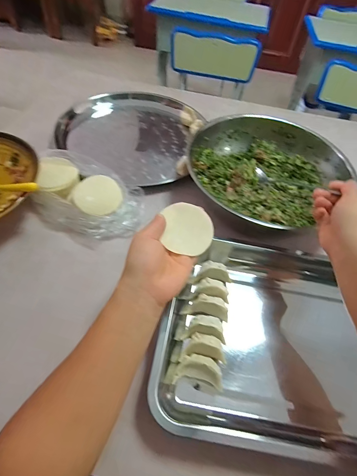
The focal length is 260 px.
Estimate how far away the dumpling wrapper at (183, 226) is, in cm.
34.8
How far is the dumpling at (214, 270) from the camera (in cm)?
41.6
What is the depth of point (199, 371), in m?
0.318
